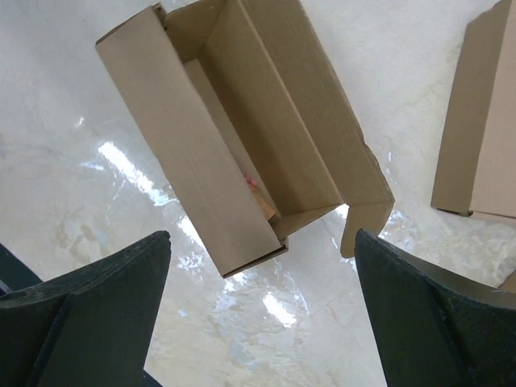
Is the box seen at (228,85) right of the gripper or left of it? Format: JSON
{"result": "left"}

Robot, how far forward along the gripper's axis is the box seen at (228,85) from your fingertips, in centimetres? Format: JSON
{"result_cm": 17.4}

